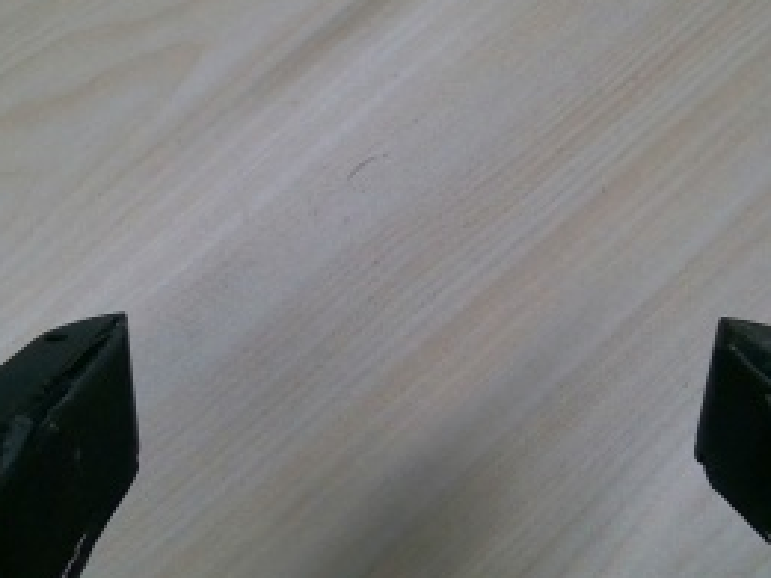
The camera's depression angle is 71°.
